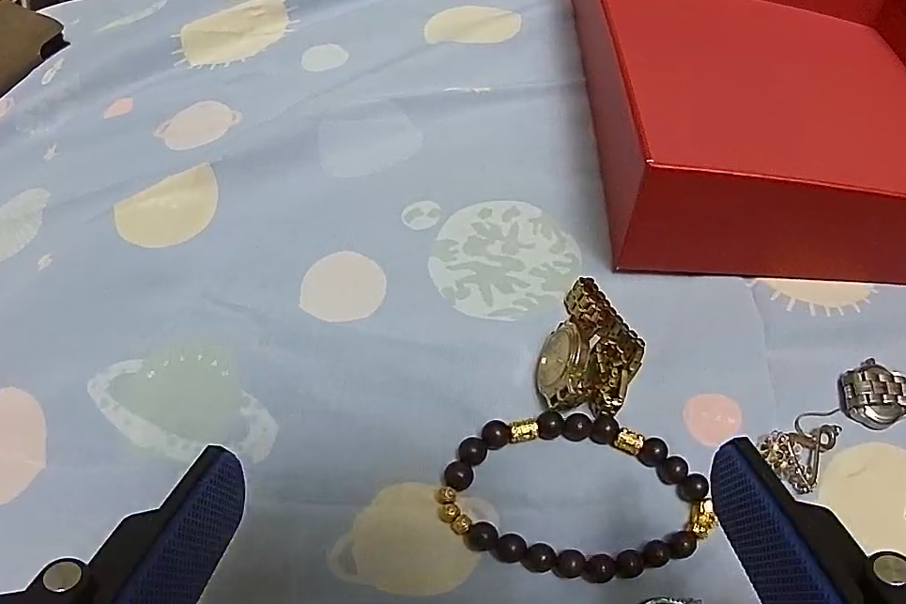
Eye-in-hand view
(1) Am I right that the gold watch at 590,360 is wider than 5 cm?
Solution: No
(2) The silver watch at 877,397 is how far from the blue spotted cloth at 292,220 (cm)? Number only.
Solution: 21.9
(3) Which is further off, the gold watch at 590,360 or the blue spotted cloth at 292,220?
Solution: blue spotted cloth
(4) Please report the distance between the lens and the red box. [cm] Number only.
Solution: 25.0
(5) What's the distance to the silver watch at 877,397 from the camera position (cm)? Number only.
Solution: 16.2
